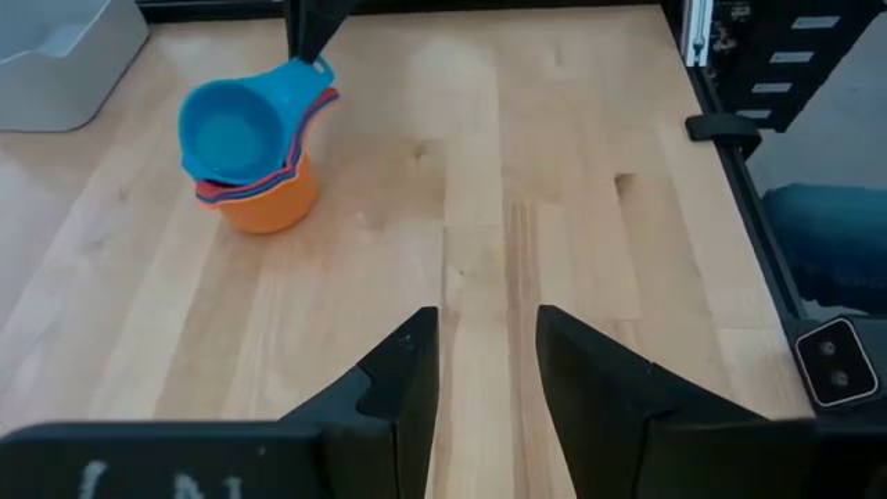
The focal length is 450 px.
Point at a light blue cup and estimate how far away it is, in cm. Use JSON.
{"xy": [241, 112], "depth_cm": 31.9}
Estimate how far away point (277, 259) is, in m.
0.349
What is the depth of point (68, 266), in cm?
35.7
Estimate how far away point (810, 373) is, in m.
0.268
